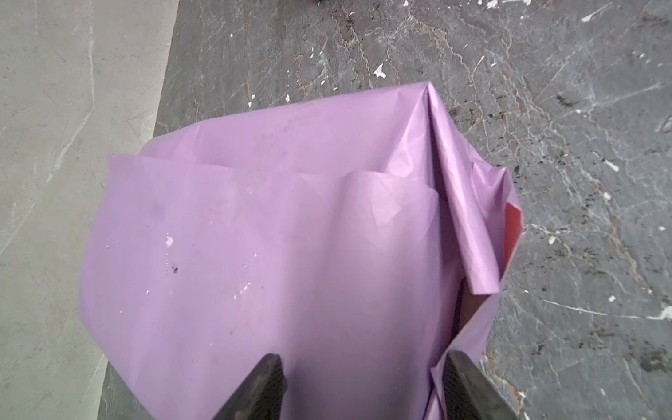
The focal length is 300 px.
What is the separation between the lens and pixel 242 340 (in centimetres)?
11.1

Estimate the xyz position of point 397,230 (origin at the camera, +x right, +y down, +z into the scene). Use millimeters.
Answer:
(16, 5, 77)

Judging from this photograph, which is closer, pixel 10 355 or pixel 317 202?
pixel 317 202

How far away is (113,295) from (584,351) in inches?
8.93

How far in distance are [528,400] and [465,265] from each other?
79mm

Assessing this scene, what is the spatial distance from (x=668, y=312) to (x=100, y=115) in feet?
1.803

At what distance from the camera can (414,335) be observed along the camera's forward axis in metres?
0.075

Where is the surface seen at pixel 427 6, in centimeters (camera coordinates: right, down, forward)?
(5.9, -12.1, 18.3)

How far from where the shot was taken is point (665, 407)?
0.089 m

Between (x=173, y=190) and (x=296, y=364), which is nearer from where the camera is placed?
(x=296, y=364)

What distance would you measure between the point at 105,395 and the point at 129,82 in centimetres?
36.9

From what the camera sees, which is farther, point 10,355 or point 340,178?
point 10,355

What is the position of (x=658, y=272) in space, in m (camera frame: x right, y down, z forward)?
(0.115, 0.021, 0.096)

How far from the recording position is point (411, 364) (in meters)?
0.074

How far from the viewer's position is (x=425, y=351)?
76 millimetres

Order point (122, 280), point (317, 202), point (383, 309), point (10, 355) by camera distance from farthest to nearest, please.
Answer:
1. point (10, 355)
2. point (122, 280)
3. point (317, 202)
4. point (383, 309)

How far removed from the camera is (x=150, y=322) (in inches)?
5.95

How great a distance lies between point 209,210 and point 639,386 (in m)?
0.176

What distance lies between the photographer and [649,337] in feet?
0.310

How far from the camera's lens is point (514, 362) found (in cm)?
11.8

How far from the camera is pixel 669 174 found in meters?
0.098

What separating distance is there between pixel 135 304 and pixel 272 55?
220 millimetres

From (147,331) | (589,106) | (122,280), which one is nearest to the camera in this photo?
(589,106)
